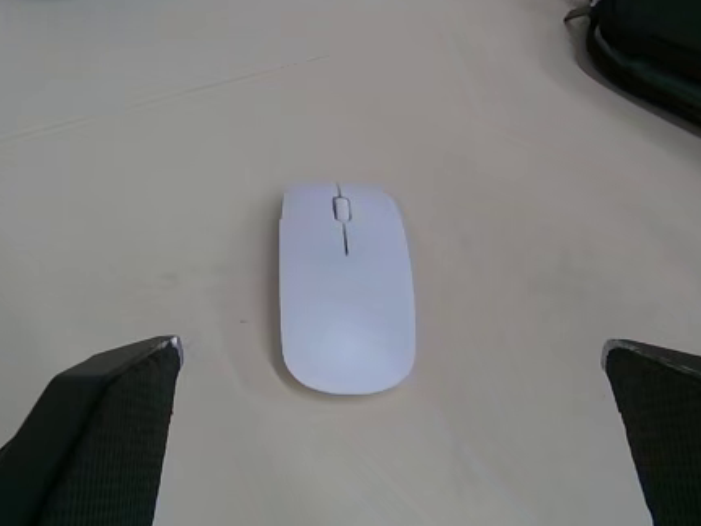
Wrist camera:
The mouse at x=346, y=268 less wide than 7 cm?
Yep
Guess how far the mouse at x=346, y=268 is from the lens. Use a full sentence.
From the lens, the mouse at x=346, y=268 is about 27.6 cm away.
